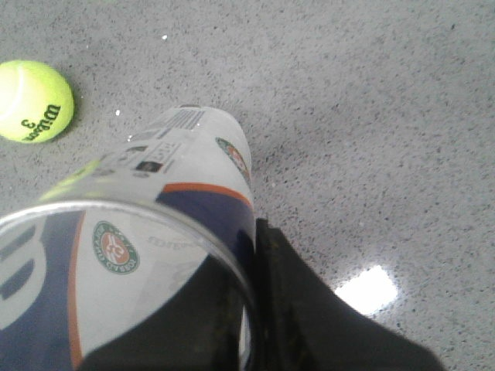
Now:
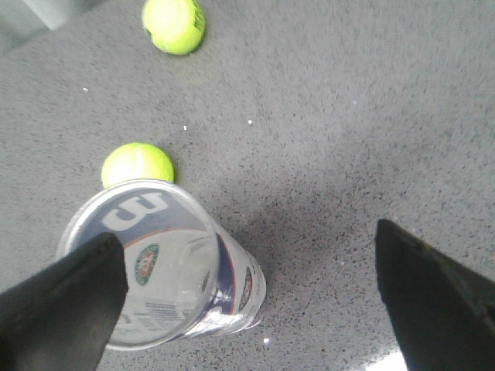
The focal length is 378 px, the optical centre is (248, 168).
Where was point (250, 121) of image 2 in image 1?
[164, 37]
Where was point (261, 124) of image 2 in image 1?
[178, 40]
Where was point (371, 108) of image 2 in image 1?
[299, 16]
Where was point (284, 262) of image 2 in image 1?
hidden
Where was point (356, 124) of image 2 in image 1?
[284, 34]
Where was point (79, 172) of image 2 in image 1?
out of view
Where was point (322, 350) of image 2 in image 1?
hidden
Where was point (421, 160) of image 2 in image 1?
[353, 70]
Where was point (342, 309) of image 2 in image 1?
hidden
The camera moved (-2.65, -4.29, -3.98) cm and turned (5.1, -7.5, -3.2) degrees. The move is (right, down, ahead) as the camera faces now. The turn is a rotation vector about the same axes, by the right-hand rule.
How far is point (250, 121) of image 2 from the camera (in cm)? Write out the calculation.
Same point in image 1: (164, 37)
Lens distortion: small
With the camera's turn undone = (164, 37) rotated by (-5.1, 7.5, 3.2) degrees = (222, 73)
Shift in y = 73 - 121 = -48 px
Pixels from centre = 73 - 168 = -95 px
Depth = (focal length * move down - pixels from centre * move ahead) / shift = (378 * (-4.29) - (-95) * (-3.98)) / (-48) = (-1621.62 - 378.1) / (-48) = -1999.72 / (-48) = 41.7 cm
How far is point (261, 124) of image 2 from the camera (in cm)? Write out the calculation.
Same point in image 1: (178, 40)
Lens distortion: small
With the camera's turn undone = (178, 40) rotated by (-5.1, 7.5, 3.2) degrees = (235, 76)
Shift in y = 76 - 124 = -48 px
Pixels from centre = 76 - 168 = -92 px
Depth = (focal length * move down - pixels from centre * move ahead) / shift = (378 * (-4.29) - (-92) * (-3.98)) / (-48) = (-1621.62 - 366.16) / (-48) = -1987.78 / (-48) = 41.4 cm
